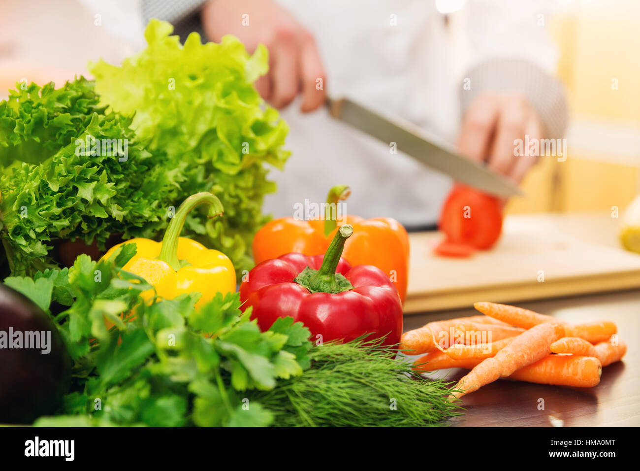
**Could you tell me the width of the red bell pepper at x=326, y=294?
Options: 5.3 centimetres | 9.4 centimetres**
9.4 centimetres

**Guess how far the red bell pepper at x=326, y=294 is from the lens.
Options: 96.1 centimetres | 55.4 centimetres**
55.4 centimetres

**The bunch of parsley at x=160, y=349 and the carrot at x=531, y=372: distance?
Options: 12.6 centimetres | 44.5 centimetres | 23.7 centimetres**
23.7 centimetres

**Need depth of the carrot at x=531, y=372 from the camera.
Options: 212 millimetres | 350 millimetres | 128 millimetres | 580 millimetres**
580 millimetres

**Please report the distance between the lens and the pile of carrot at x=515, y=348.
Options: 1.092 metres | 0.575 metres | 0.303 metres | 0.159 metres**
0.575 metres

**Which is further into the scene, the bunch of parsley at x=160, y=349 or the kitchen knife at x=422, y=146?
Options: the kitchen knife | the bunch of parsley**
the kitchen knife

